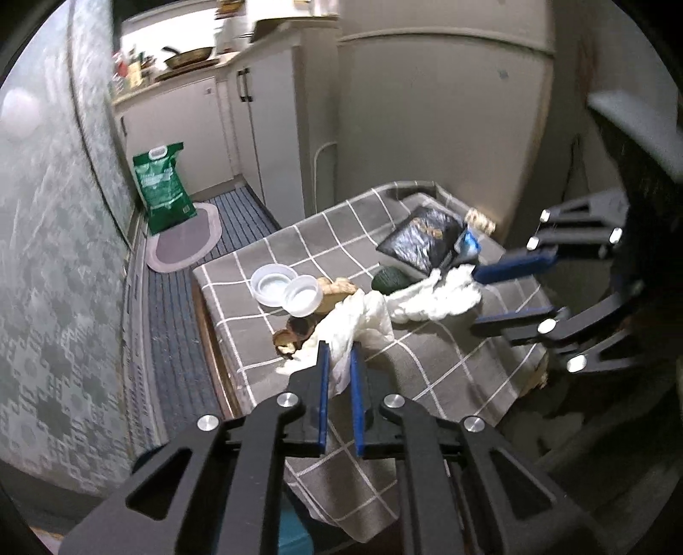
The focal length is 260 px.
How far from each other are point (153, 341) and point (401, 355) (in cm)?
83.3

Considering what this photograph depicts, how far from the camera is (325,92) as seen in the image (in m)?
0.447

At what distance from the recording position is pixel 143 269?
848 mm

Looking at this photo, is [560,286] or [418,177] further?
[560,286]

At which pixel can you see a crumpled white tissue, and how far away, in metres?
(363,320), 0.133 metres

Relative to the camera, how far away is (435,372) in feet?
0.511

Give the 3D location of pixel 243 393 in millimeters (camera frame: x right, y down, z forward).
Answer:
(-59, 69, 145)

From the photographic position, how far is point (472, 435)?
0.198ft

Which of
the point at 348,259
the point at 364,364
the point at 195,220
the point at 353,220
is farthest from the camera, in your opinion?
the point at 195,220

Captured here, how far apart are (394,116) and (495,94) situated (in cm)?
17.8

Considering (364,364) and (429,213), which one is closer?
(364,364)

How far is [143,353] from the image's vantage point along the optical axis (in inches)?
23.43

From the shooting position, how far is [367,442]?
0.067 meters

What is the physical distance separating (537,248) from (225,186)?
4.906 ft

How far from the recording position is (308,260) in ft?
0.805

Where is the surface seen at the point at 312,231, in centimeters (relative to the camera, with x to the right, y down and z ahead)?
(-2.6, -5.1, 25.5)

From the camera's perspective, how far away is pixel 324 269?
238 mm

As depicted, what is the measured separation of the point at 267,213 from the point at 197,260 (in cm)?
38.1
